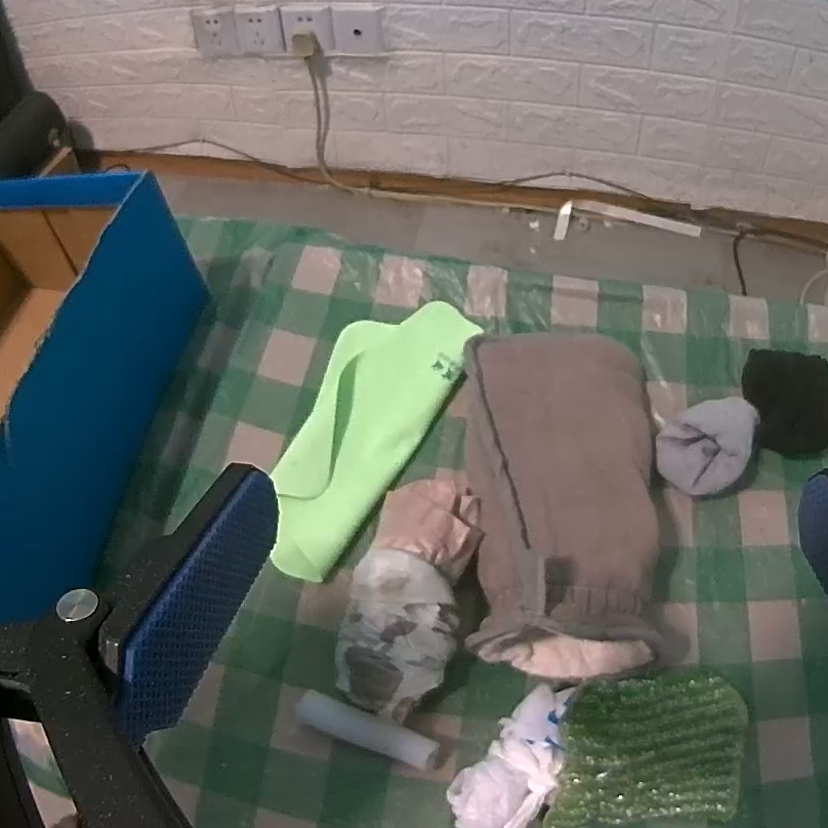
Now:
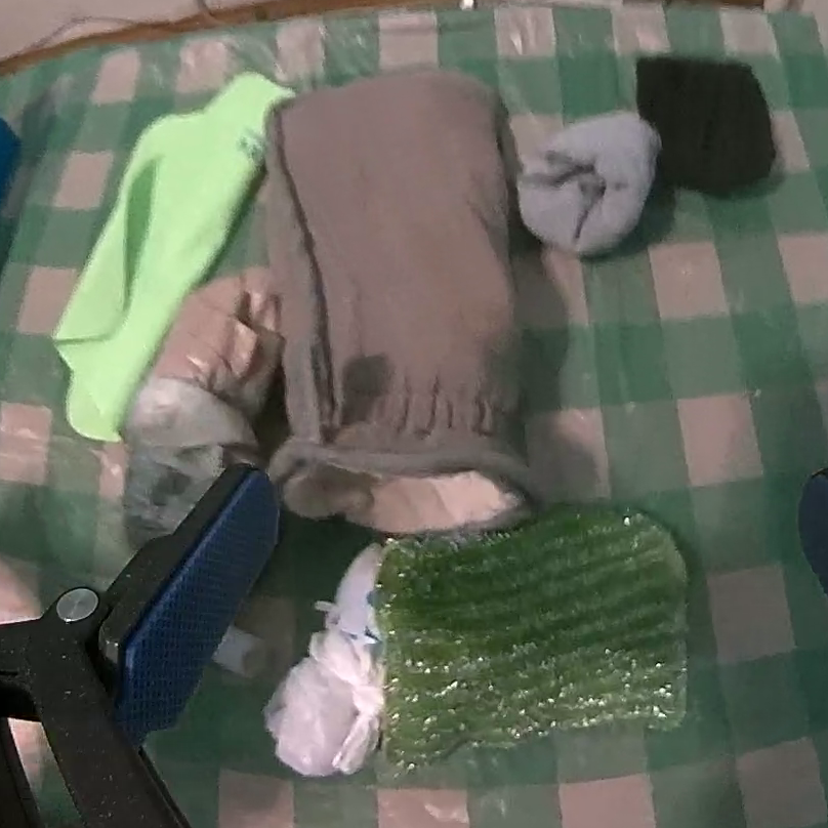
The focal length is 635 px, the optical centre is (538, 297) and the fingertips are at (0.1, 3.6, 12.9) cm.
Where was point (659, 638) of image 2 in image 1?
[725, 758]
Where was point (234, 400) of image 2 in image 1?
[445, 572]
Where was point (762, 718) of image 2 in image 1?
[788, 819]
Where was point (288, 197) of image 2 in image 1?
[488, 424]
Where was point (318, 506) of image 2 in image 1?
[500, 654]
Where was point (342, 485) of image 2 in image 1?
[523, 641]
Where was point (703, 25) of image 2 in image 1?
[795, 318]
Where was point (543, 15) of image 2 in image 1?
[679, 299]
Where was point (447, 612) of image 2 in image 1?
[609, 727]
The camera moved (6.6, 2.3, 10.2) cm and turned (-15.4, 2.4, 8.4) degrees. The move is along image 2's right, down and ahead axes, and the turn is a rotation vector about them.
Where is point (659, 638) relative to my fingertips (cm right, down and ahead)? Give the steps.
Same point in image 1: (725, 758)
Lens distortion: too large to triangulate
Depth ~ 18.8 cm
Right of the camera ~ 4.1 cm
Down from the camera ~ 11.5 cm
From the fingertips = (right, down, depth) - fingertips = (4.1, 11.5, 18.8) - (0.1, 3.6, 12.9) = (4.0, 7.9, 5.9) cm
Would closing now pinch that exact spot? no
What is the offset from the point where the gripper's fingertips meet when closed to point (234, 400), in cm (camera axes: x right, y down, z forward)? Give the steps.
Same point in image 1: (445, 572)
Lens distortion: too large to triangulate
Depth ~ 20.5 cm
Right of the camera ~ -10.8 cm
Down from the camera ~ 3.7 cm
From the fingertips = (right, down, depth) - fingertips = (-10.8, 3.7, 20.5) - (0.1, 3.6, 12.9) = (-10.9, 0.1, 7.6) cm
Would closing now pinch that exact spot? no
